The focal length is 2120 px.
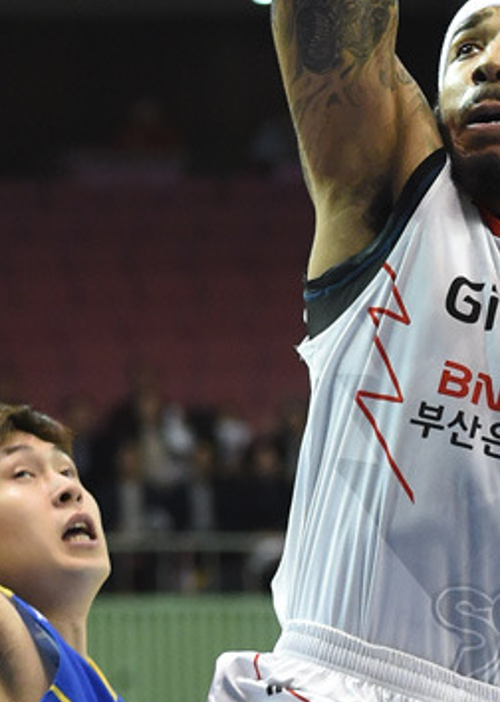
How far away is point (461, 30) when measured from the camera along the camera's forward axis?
378 cm

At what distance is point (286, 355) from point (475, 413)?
15.2 m

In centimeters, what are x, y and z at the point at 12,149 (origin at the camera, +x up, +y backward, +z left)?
(222, -2347, 261)

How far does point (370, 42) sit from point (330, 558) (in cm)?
87

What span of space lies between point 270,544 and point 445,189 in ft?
37.3

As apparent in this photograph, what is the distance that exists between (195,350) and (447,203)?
1519cm

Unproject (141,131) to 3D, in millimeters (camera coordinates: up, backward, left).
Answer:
(2290, -22177, 1128)

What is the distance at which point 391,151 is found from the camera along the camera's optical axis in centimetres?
364

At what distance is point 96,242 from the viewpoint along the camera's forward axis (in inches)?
781

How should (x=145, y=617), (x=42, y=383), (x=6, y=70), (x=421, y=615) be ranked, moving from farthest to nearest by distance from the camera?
(x=6, y=70) > (x=42, y=383) > (x=145, y=617) > (x=421, y=615)

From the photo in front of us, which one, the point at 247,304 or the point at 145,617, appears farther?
the point at 247,304

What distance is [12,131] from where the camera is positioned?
23531 millimetres

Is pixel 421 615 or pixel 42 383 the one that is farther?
pixel 42 383

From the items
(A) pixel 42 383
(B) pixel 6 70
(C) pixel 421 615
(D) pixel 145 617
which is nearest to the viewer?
(C) pixel 421 615

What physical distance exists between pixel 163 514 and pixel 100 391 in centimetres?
306

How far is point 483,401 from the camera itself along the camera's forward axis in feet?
11.5

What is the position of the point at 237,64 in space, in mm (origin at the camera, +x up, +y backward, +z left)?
(3163, -23392, 142)

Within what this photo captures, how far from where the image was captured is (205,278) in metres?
19.5

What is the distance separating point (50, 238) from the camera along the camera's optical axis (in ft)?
65.5

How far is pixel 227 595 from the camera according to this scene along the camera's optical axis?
15.1 meters

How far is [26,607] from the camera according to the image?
146 inches

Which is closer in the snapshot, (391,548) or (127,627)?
(391,548)

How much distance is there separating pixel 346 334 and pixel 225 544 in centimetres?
1149
